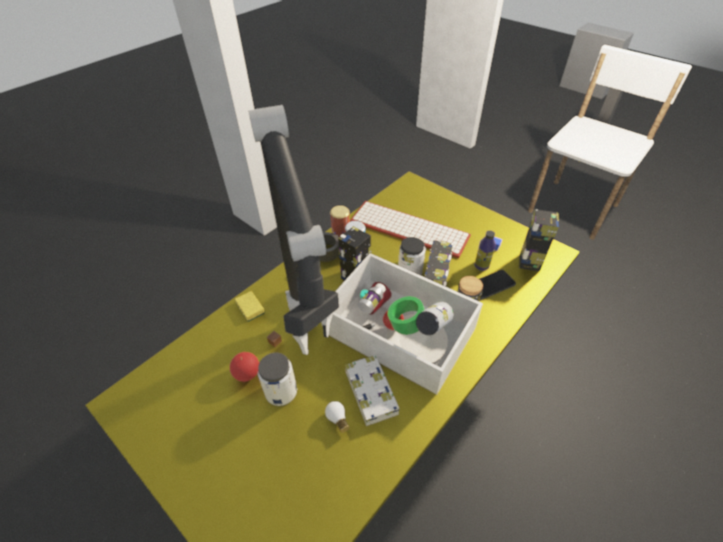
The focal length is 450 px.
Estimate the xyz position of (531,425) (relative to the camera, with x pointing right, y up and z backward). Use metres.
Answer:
(0.694, -0.627, -1.821)

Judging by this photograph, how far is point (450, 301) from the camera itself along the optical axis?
1337 mm

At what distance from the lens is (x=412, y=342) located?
1.323 meters

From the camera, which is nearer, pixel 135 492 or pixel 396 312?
pixel 396 312

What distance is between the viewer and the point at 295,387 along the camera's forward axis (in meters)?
1.198

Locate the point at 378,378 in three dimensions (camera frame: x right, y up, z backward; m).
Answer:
(0.045, -0.292, -1.209)

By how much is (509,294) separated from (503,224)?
1.150 ft

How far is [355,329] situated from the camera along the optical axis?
4.067ft

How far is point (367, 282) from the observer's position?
1.481 m

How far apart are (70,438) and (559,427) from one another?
1.977m

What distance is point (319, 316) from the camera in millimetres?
921

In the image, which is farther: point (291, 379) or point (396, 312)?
point (396, 312)

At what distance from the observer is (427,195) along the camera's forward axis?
1813 millimetres

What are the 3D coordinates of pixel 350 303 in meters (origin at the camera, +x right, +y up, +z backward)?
(-0.036, -0.102, -1.425)

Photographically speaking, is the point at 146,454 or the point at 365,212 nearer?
the point at 146,454

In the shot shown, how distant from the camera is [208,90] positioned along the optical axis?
2.116 meters

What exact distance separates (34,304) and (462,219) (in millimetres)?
2164

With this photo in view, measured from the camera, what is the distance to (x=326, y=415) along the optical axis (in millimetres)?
1148

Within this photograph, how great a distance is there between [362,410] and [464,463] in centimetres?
79.2

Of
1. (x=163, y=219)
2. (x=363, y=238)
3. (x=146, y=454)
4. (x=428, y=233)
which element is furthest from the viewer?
(x=163, y=219)

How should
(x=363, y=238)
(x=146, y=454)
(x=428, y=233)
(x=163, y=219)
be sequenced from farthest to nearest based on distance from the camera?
1. (x=163, y=219)
2. (x=428, y=233)
3. (x=363, y=238)
4. (x=146, y=454)

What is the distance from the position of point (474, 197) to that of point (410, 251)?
5.239 ft

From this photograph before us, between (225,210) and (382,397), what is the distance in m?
1.973
